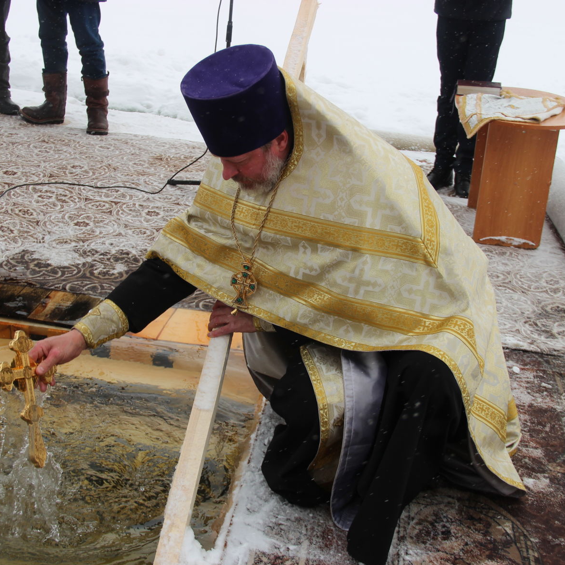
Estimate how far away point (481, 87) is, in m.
4.312
